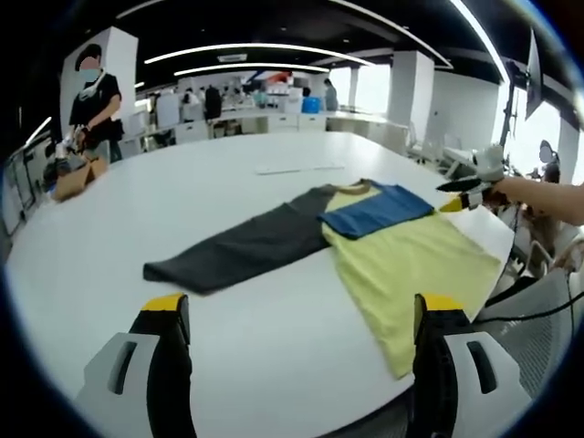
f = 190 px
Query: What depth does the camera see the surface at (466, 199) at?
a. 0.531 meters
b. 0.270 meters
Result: b
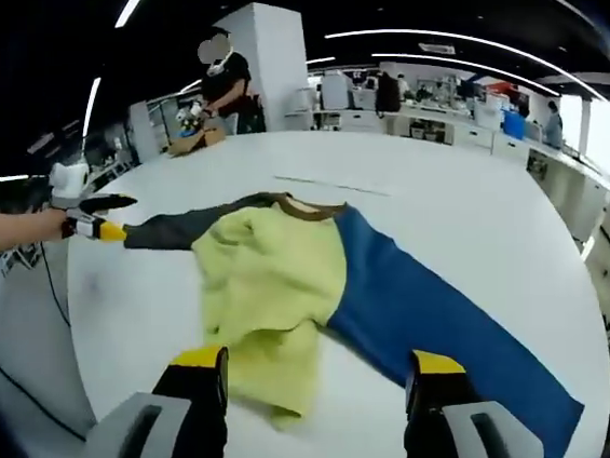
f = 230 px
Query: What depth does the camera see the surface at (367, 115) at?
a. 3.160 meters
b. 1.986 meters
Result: b
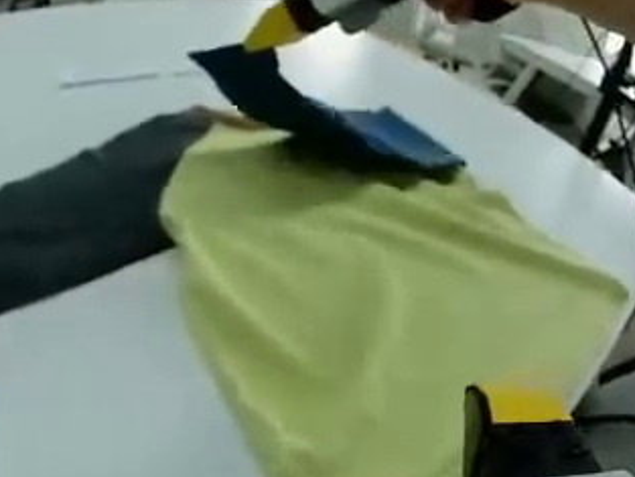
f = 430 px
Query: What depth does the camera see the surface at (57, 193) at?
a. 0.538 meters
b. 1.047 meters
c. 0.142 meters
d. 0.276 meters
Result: d
